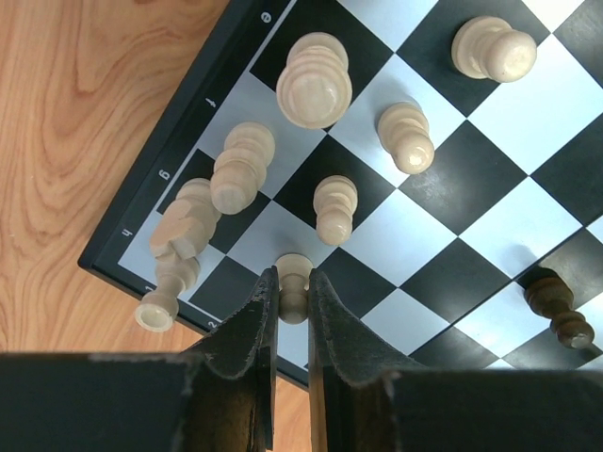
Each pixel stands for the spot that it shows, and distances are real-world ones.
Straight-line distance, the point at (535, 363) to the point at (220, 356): 0.170 meters.
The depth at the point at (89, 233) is 0.180 meters.
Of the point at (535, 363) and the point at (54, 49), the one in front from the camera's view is the point at (54, 49).
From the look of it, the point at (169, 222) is 0.124 meters from the camera.
